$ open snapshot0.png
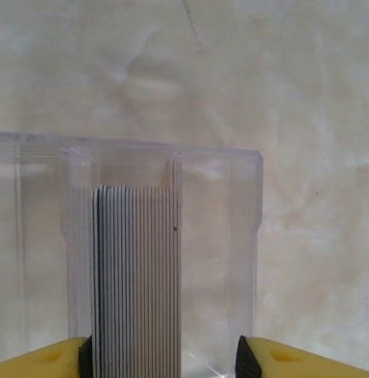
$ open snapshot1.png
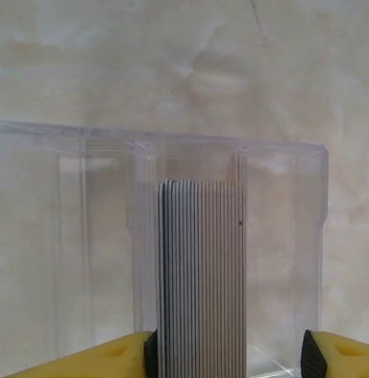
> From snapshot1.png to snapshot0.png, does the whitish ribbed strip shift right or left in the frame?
left
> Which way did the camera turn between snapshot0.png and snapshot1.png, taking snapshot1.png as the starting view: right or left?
right
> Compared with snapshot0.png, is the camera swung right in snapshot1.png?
no
